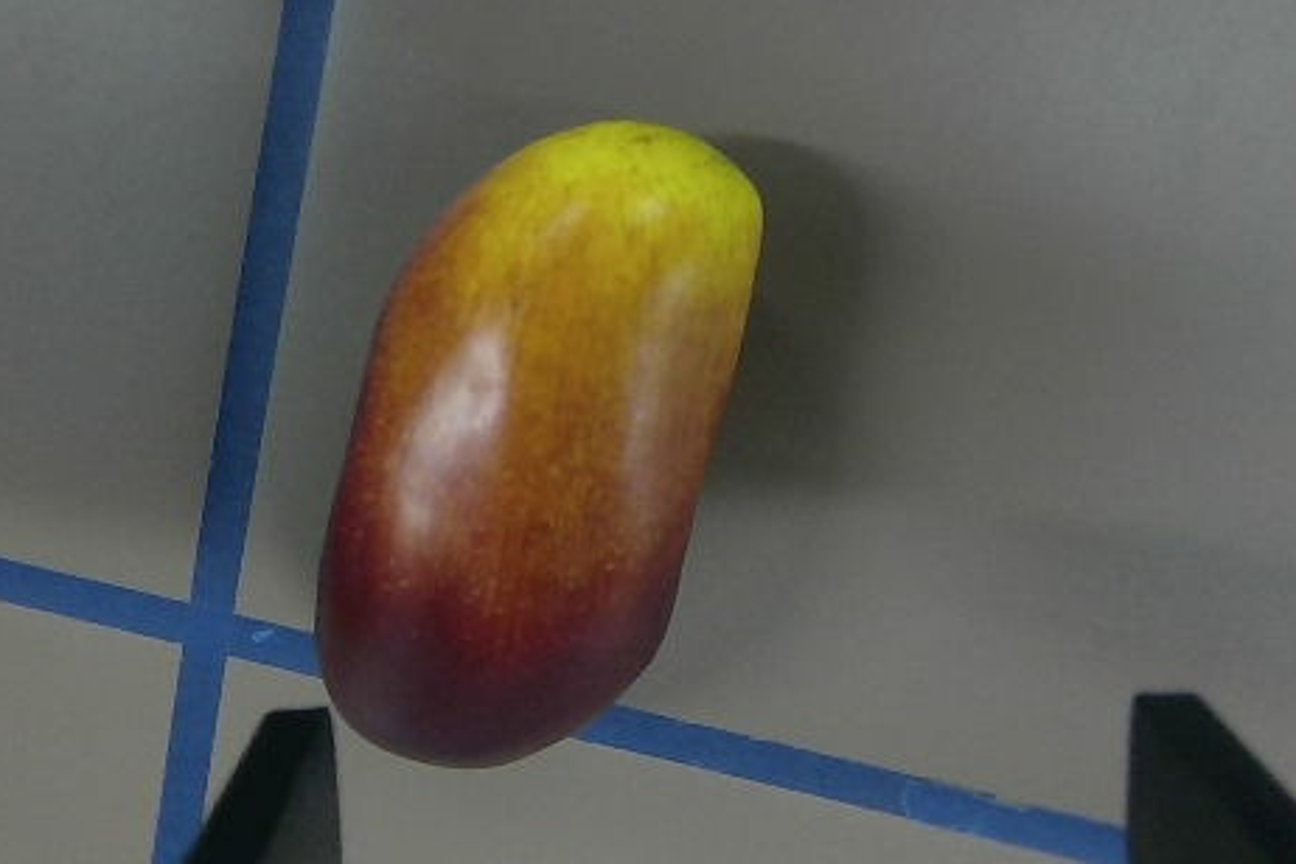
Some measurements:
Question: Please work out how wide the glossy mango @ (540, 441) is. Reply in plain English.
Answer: From the image, the width of the glossy mango @ (540, 441) is estimated at 5.8 cm.

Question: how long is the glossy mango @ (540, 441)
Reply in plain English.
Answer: At its longest, the glossy mango @ (540, 441) measures roughly 11.2 cm.

